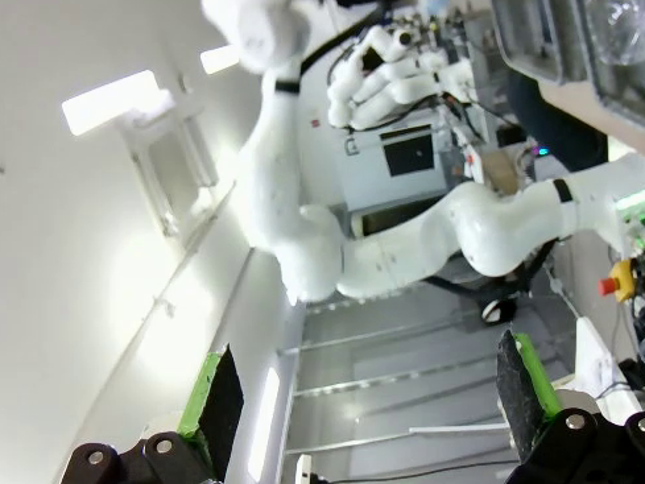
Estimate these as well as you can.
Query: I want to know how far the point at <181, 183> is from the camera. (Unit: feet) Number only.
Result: 10.3
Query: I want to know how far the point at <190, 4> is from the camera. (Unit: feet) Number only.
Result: 12.9
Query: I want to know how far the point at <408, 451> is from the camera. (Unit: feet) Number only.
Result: 11.0
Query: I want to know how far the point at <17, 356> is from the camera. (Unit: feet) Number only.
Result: 5.1
